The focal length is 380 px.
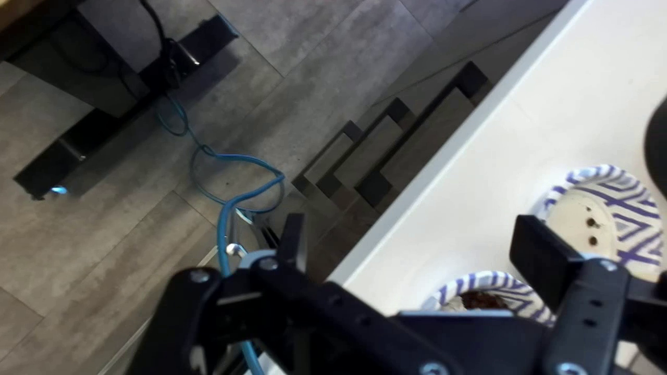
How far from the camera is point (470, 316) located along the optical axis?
96mm

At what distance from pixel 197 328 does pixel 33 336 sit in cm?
123.4

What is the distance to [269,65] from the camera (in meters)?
1.117

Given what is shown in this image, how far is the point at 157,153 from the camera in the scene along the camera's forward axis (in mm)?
1051

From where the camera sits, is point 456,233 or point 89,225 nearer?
point 456,233

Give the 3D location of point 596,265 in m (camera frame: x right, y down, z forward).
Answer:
(0.078, 0.023, 0.115)

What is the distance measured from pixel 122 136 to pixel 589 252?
1.068 meters

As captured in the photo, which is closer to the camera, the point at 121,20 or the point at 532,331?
the point at 532,331

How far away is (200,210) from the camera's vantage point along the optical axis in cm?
108.5

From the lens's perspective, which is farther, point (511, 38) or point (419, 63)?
point (419, 63)

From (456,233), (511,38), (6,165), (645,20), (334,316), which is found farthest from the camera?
(6,165)

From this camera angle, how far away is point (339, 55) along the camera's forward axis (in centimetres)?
116.9

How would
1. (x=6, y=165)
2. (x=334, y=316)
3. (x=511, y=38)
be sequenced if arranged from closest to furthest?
(x=334, y=316) < (x=511, y=38) < (x=6, y=165)

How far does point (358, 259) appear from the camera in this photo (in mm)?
327

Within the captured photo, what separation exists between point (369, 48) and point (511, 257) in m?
1.133

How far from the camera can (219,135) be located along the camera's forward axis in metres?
1.091

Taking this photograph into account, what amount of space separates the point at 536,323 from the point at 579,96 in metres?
0.355

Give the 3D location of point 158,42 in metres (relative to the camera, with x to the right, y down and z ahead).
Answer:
(-0.481, -0.399, 1.037)

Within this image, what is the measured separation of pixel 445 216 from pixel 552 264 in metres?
0.208

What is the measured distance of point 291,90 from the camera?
113.7 centimetres

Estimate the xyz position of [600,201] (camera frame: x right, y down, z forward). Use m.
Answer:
(0.253, 0.012, 0.367)

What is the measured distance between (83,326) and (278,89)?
84.0cm

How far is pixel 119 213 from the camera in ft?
3.395
